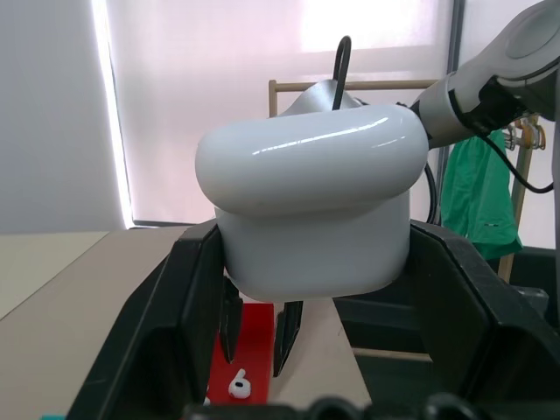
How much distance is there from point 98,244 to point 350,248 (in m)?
0.615

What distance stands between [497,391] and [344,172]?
0.164ft

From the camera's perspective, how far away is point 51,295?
426 millimetres

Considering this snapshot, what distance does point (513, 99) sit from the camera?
0.272 metres

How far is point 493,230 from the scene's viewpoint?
81.9 cm

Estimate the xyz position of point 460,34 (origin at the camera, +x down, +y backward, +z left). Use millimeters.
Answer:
(-539, -1038, -550)

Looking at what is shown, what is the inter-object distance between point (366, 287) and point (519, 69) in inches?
10.23

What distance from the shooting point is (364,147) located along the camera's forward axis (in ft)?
0.234

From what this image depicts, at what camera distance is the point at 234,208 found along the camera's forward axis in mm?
78

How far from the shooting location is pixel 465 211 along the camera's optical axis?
88.1cm

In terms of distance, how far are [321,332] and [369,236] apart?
0.280 meters

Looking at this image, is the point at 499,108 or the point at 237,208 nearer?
the point at 237,208

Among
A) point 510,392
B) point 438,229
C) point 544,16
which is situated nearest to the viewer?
point 510,392

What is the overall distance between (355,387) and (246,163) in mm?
260

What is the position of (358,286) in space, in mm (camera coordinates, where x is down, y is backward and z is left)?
(20, -89, -20)

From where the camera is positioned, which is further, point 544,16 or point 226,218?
point 544,16

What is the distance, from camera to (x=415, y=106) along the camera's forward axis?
14.30 inches

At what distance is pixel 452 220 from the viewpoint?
2.939 feet

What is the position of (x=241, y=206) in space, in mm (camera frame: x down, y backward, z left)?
(-1, -77, 9)

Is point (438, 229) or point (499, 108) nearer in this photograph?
point (438, 229)

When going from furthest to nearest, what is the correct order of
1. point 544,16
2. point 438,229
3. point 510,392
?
1. point 544,16
2. point 438,229
3. point 510,392

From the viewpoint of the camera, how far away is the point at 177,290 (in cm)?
6.6

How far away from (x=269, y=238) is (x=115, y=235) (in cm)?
64.0
